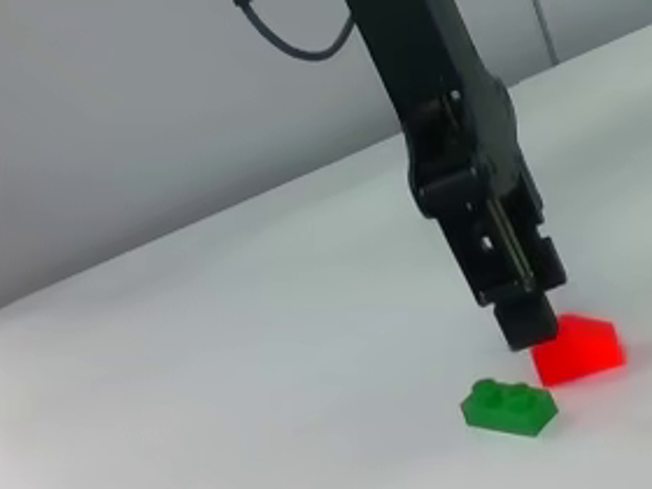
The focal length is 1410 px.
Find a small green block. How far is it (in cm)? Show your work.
Location: (518, 410)
Edges: (464, 402), (554, 414)
Size in the image = √((554 − 464)² + (414 − 402)²) = 91 px
True size ≈ 3.4 cm
Depth = focal length × true size / size in the image = 1410 × 3.4 / 91 = 52.7 cm
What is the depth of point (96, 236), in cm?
82.1
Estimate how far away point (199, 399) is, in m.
0.61
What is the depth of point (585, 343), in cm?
52.5
